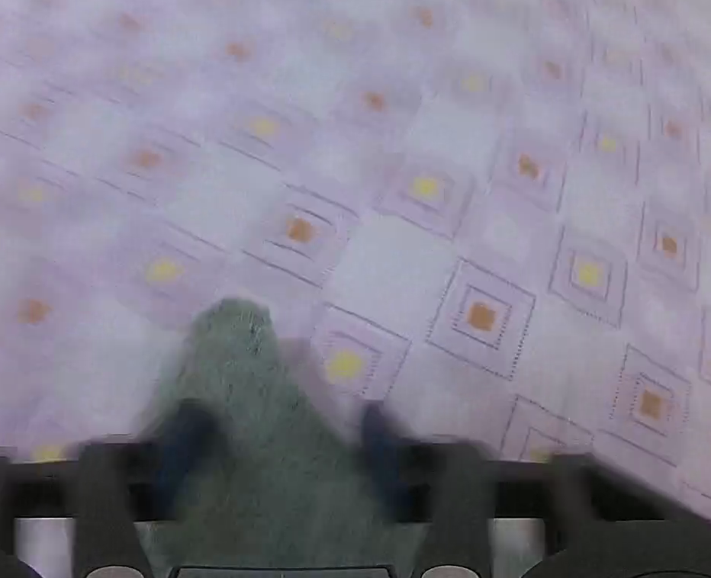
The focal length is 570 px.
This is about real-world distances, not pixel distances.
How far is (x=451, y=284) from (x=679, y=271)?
0.134m

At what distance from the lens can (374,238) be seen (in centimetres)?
26.0

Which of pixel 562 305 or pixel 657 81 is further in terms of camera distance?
pixel 657 81

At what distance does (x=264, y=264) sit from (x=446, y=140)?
121mm

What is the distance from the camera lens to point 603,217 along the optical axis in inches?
11.03

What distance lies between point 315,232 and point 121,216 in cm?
9.3

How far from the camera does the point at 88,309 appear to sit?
8.72 inches

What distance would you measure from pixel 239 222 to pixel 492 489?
200mm

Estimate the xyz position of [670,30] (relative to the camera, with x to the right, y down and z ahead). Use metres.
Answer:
(0.272, -0.212, 0.388)

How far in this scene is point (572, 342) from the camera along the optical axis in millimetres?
242

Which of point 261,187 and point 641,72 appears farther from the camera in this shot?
point 641,72

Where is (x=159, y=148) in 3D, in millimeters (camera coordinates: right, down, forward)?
(-100, -73, 275)

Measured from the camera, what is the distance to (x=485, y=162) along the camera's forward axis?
288 millimetres

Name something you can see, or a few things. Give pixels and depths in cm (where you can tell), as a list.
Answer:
- pants (247,384)
- bed (515,117): 30.8 cm

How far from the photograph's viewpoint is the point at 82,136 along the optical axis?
10.85 inches

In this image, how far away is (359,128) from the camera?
0.290m

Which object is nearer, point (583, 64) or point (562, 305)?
point (562, 305)

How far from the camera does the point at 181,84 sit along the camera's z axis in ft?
0.977
